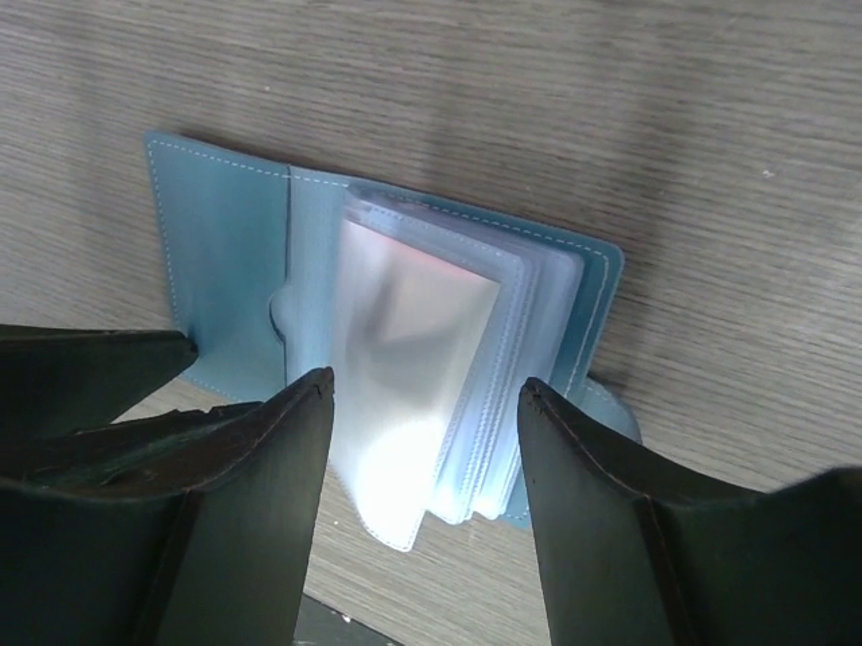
Measured at the fingertips, my distance to the blue card holder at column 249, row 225 is three inches.
